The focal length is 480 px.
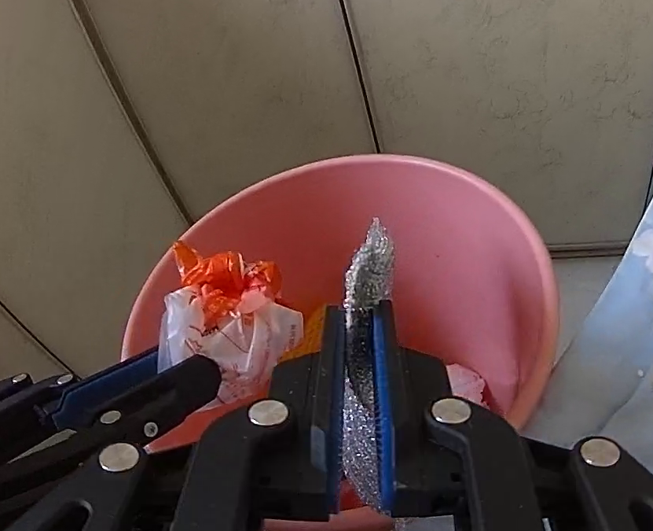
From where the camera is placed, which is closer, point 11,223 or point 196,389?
point 196,389

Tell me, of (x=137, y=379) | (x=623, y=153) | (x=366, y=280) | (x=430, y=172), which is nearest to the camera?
(x=366, y=280)

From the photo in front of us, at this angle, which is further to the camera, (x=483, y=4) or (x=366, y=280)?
(x=483, y=4)

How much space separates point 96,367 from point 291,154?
0.435 meters

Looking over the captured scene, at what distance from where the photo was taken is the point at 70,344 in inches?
23.92

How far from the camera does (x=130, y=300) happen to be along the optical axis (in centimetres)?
72.9

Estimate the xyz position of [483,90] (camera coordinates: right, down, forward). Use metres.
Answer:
(0.193, -0.211, 0.543)

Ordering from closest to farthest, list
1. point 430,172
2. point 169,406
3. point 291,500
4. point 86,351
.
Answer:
point 291,500 < point 169,406 < point 430,172 < point 86,351

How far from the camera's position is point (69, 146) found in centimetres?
59.2

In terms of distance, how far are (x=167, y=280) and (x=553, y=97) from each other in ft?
1.626

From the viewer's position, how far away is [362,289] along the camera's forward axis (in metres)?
0.114

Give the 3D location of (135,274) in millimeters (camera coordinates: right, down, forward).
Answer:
(-308, 21, 742)

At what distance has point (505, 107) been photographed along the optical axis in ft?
1.819

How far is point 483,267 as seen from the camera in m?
0.276

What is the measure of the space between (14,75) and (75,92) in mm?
109

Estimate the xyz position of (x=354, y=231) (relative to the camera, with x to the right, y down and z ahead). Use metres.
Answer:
(0.020, -0.023, 0.334)

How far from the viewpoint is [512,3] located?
0.448 m

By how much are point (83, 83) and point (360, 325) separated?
660mm

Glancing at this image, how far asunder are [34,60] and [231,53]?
0.893ft

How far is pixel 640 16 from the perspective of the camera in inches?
16.06

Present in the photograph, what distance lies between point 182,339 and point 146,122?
0.639 m

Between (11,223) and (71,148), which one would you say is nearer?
(11,223)

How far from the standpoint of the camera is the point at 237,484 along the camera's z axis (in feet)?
0.213
